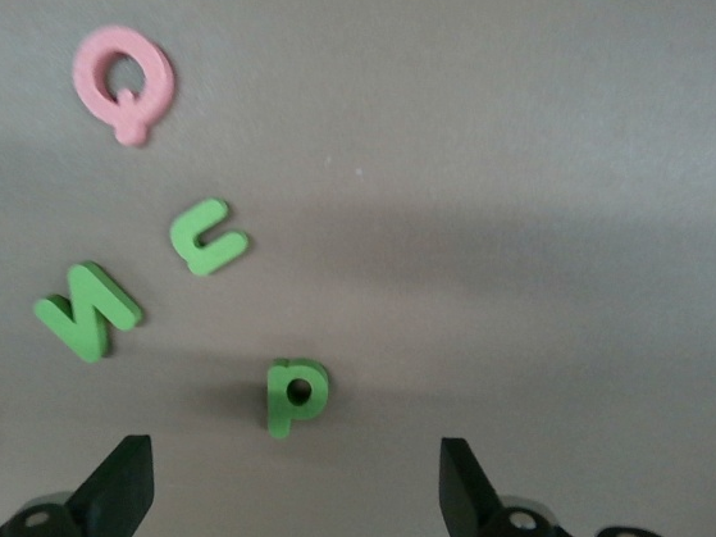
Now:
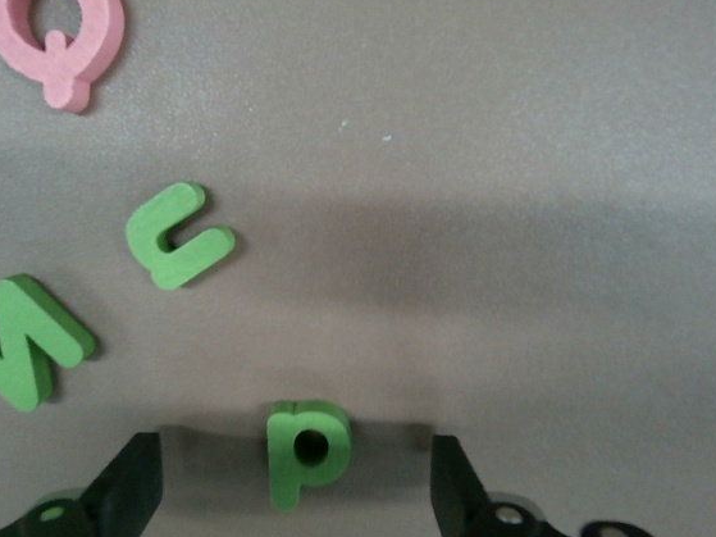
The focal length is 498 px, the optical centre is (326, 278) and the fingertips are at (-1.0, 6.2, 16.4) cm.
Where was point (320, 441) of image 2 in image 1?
[306, 387]
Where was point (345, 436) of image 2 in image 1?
[324, 384]
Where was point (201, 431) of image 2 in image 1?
[218, 379]
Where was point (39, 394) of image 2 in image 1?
[99, 349]
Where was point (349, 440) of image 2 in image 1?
[327, 387]
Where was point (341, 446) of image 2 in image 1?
[320, 391]
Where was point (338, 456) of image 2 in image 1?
[318, 398]
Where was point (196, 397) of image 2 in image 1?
[215, 355]
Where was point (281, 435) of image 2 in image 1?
[277, 381]
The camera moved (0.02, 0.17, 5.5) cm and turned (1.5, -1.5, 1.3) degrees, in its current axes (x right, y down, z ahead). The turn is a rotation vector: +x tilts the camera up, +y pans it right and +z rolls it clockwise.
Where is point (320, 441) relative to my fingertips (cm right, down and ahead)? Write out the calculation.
Match in image 1: (306, 387)
Lens distortion: small
With the camera's turn undone = (306, 387) rotated by (-1.5, 1.5, -1.3) degrees = (322, 401)
Disparity in y = 401 - 441 = -40 px
Pixels from centre = 401 - 278 = 123 px
Depth = (focal length · move down - pixels from centre · move ahead) / disparity = (498 · 0.17 - 123 · 5.5) / (-40) = (84.66 - 676.5) / (-40) = -591.84 / (-40) = 14.8 cm
Right of the camera = (x - centre x) · depth / focal length = (320 - 326) · 14.8 / 498 = -0.2 cm
Down from the camera = (y - centre y) · depth / focal length = (441 - 278) · 14.8 / 498 = 4.8 cm
From the fingertips = (right, down, depth) - fingertips = (-0.2, 4.8, 14.8) - (-1.0, 6.2, 16.4) = (0.8, -1.4, -1.6) cm
Is that point where the fingertips would close? maybe
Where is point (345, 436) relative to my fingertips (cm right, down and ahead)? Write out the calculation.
Match in image 1: (324, 384)
Lens distortion: small
With the camera's turn undone = (324, 384) rotated by (-1.5, 1.5, -1.3) degrees = (340, 398)
Disparity in y = 398 - 436 = -38 px
Pixels from centre = 398 - 278 = 120 px
Depth = (focal length · move down - pixels from centre · move ahead) / disparity = (498 · 0.17 - 120 · 5.5) / (-38) = (84.66 - 660) / (-38) = -575.34 / (-38) = 15.1 cm
Right of the camera = (x - centre x) · depth / focal length = (345 - 326) · 15.1 / 498 = 0.6 cm
Down from the camera = (y - centre y) · depth / focal length = (436 - 278) · 15.1 / 498 = 4.8 cm
From the fingertips = (right, down, depth) - fingertips = (0.6, 4.8, 15.1) - (-1.0, 6.2, 16.4) = (1.6, -1.4, -1.3) cm
Is that point where the fingertips would close? maybe
